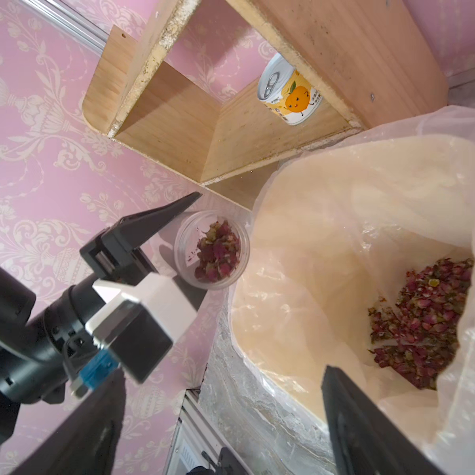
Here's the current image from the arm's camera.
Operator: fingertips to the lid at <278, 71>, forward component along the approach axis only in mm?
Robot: ~351 mm
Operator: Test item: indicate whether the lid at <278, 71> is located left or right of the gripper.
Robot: right
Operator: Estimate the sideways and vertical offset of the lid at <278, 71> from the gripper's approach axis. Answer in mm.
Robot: 73 mm to the right, 109 mm up
